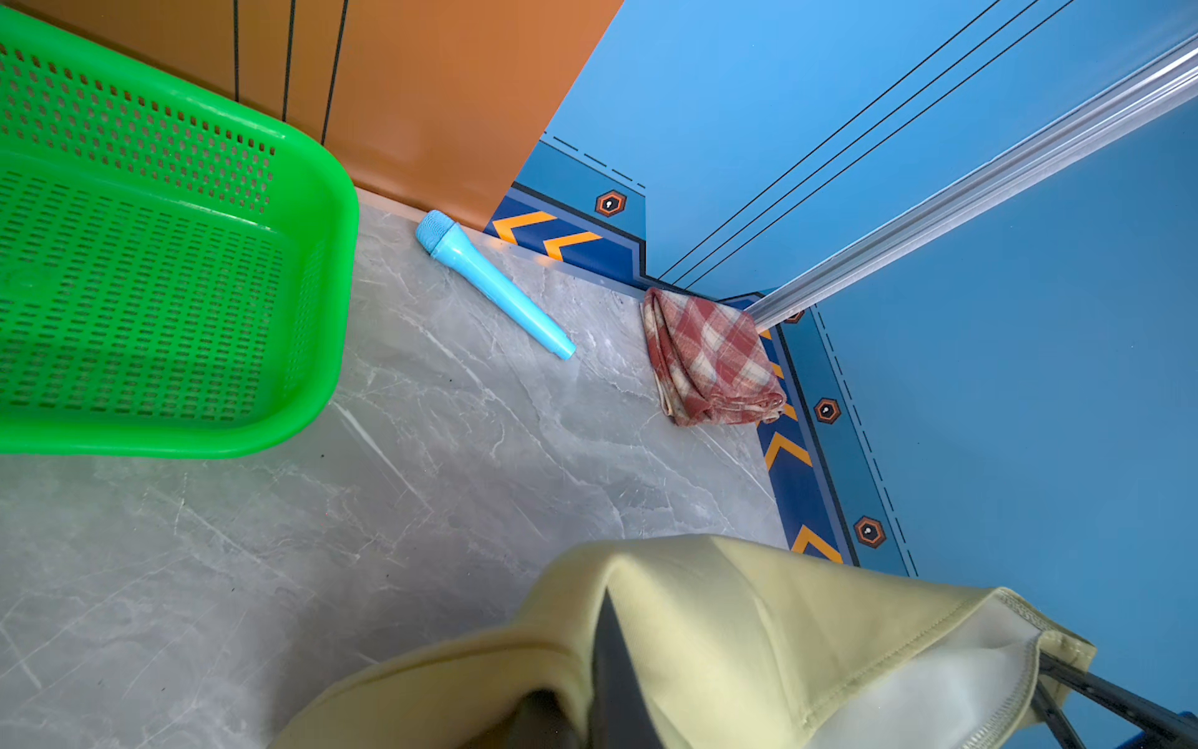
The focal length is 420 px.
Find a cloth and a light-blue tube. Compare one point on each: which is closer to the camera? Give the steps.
Cloth: at (713, 372), depth ≈ 64.6 cm
Light-blue tube: at (443, 238), depth ≈ 47.7 cm
Compare the depths: 47.7 < 64.6
Closer: light-blue tube
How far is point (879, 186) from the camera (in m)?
0.62
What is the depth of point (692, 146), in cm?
52.2
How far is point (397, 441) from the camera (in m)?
0.41
